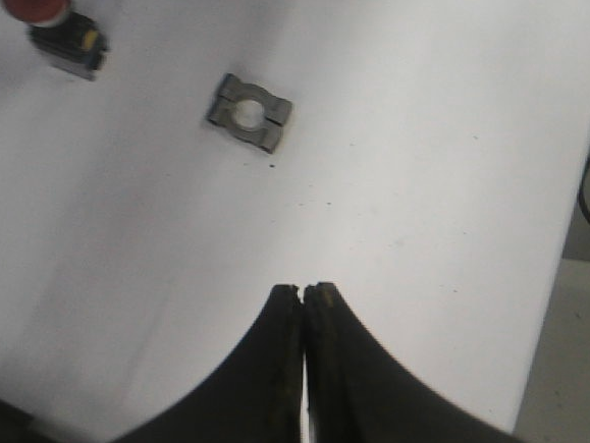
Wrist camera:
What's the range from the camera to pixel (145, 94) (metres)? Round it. around 0.36m
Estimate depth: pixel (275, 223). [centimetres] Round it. around 35cm
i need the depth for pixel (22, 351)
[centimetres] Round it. around 32cm
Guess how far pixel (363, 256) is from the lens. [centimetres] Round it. around 34cm
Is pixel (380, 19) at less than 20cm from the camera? nope
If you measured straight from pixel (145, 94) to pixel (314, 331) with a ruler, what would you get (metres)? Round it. around 0.30m
